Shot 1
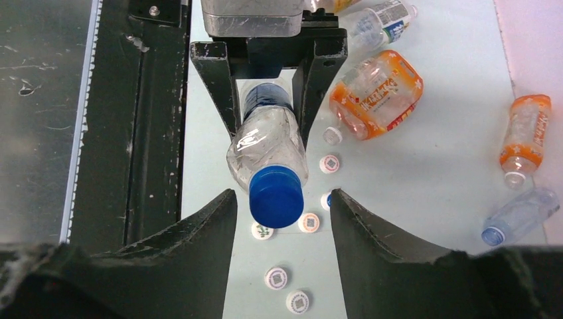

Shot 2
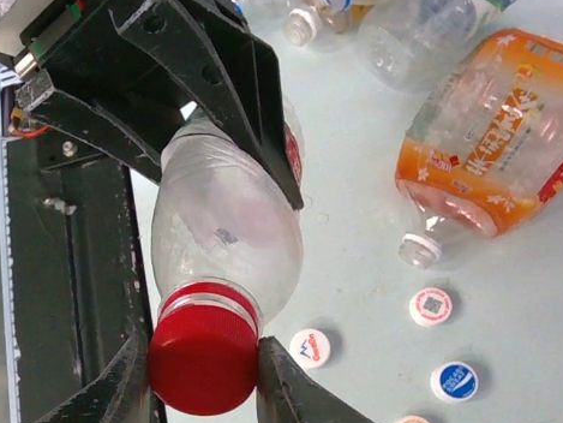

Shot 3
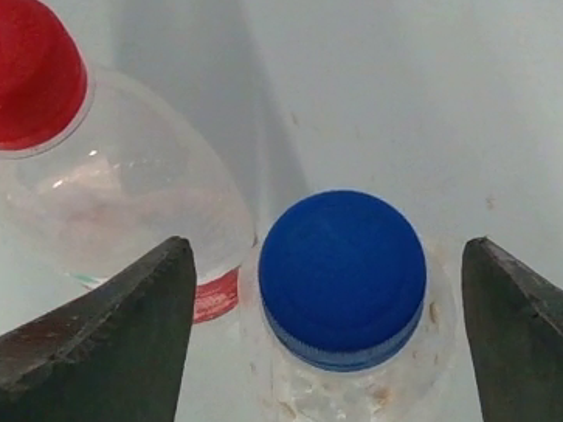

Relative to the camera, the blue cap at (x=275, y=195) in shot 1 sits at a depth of 15 cm.
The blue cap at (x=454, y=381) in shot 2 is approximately 3 cm in width.
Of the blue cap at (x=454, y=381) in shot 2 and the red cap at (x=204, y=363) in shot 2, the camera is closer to the red cap.
